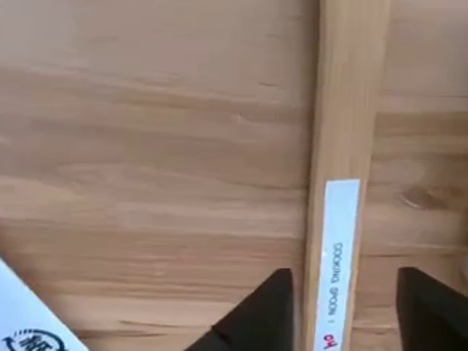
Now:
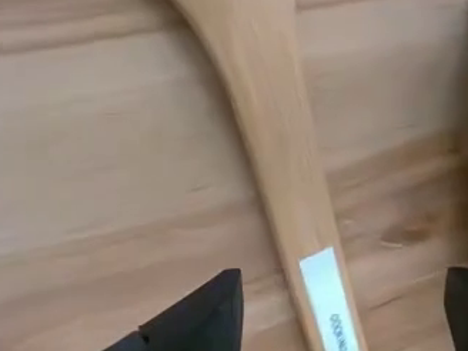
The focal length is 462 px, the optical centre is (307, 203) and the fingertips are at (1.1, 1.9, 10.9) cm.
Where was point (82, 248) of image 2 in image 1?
[148, 100]
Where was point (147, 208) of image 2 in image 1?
[216, 85]
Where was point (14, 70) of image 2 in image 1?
out of view
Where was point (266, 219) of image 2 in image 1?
[311, 133]
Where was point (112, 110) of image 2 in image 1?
out of view
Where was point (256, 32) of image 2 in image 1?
out of view
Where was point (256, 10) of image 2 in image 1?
out of view
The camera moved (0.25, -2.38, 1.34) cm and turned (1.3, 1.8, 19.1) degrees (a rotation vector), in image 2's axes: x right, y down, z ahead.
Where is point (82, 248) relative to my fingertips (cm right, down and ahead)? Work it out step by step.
Same point in image 1: (148, 100)
Lens distortion: small
Without the rotation = (148, 100) rotated by (-1.3, -1.8, -19.1) degrees = (109, 170)
Parallax in y = 170 - 248 = -78 px
Pixels from centre = 170 - 203 = -33 px
Depth = (focal length * move down - pixels from centre * move ahead) / parallax = (462 * (-2.38) - (-33) * 1.34) / (-78) = (-1099.56 - (-44.22)) / (-78) = -1055.34 / (-78) = 13.5 cm
Right of the camera = (x - centre x) * depth / focal length = (82 - 307) * 13.5 / 462 = -6.6 cm
Down from the camera = (y - centre y) * depth / focal length = (248 - 203) * 13.5 / 462 = 1.3 cm
From the fingertips = (right, down, depth) - fingertips = (-6.6, 1.3, 13.5) - (1.1, 1.9, 10.9) = (-7.7, -0.6, 2.6) cm
If I closed now, would that point be between the fingertips? no
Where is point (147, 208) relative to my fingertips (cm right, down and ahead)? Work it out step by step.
Same point in image 1: (216, 85)
Lens distortion: small
Without the rotation = (216, 85) rotated by (-1.3, -1.8, -19.1) degrees = (169, 134)
Parallax in y = 134 - 208 = -74 px
Pixels from centre = 134 - 203 = -69 px
Depth = (focal length * move down - pixels from centre * move ahead) / parallax = (462 * (-2.38) - (-69) * 1.34) / (-74) = (-1099.56 - (-92.46)) / (-74) = -1007.1 / (-74) = 13.6 cm
Right of the camera = (x - centre x) * depth / focal length = (147 - 307) * 13.6 / 462 = -4.7 cm
Down from the camera = (y - centre y) * depth / focal length = (208 - 203) * 13.6 / 462 = 0.1 cm
From the fingertips = (right, down, depth) - fingertips = (-4.7, 0.1, 13.6) - (1.1, 1.9, 10.9) = (-5.8, -1.8, 2.7) cm
If I closed now, would that point be between the fingertips? no
